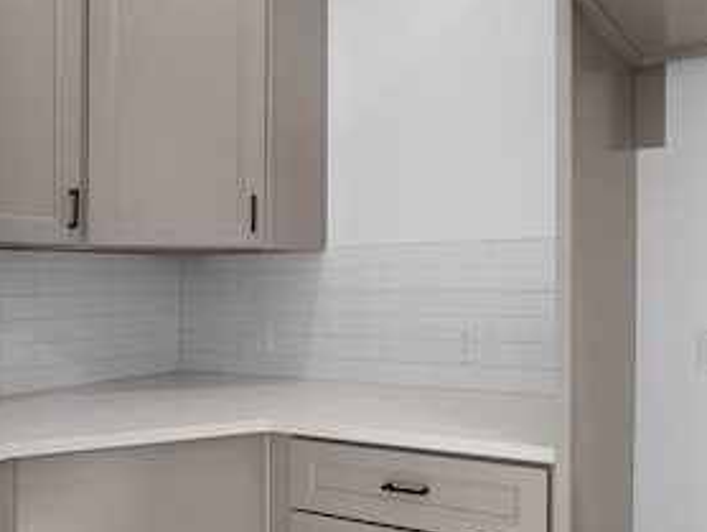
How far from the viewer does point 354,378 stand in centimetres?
271

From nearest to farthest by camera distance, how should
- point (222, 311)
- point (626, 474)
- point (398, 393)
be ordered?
point (626, 474), point (398, 393), point (222, 311)

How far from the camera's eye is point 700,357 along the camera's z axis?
6.65ft

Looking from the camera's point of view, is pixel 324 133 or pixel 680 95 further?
pixel 324 133

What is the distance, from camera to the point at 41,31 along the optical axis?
2.15 meters

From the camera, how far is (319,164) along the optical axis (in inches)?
108

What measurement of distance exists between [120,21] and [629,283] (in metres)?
1.58

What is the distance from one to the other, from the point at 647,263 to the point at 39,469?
61.8 inches

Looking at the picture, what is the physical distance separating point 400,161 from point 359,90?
0.30 metres

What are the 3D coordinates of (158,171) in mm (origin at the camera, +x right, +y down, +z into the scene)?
(-555, -273, 2363)

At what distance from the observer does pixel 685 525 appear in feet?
6.70

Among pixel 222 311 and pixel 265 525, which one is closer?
pixel 265 525

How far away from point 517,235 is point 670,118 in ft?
1.86

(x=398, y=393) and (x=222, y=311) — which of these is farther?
(x=222, y=311)

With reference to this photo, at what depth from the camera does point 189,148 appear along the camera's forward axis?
7.86ft

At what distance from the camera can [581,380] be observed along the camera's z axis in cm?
163

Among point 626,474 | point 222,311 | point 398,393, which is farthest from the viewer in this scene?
point 222,311

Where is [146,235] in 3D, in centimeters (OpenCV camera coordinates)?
(-59, -9, 234)

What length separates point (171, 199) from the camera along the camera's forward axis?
7.80ft

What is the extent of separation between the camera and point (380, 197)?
105 inches

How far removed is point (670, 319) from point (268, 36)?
1.46m

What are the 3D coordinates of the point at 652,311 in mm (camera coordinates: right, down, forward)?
(809, 123, 2084)

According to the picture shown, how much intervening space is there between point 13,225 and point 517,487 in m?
1.40
